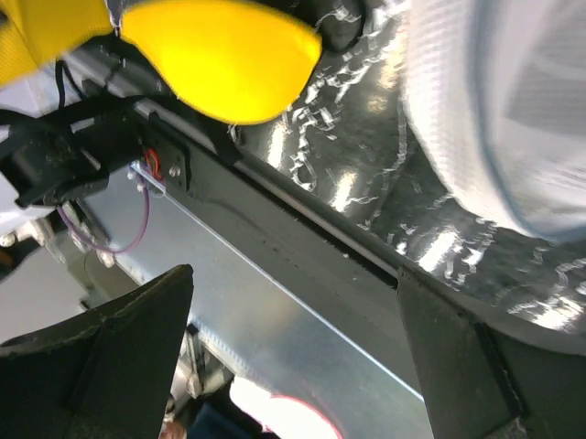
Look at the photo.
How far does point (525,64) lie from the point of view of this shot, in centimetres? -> 16.5
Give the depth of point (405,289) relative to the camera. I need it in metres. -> 0.136
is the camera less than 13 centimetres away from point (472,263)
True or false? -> false
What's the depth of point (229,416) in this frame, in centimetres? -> 98.9
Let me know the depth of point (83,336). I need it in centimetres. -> 7.5
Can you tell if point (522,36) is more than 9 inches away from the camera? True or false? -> false
